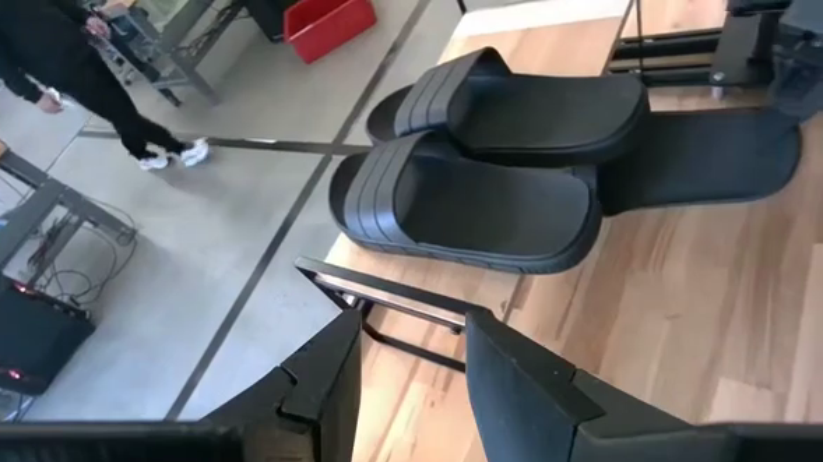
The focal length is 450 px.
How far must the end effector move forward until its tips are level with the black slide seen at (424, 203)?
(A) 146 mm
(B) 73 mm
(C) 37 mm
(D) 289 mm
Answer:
D
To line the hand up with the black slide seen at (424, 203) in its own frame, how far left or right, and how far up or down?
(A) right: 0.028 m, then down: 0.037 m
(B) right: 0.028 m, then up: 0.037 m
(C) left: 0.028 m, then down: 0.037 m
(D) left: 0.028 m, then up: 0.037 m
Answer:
A
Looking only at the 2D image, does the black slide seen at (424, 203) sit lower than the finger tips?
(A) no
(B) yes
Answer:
A
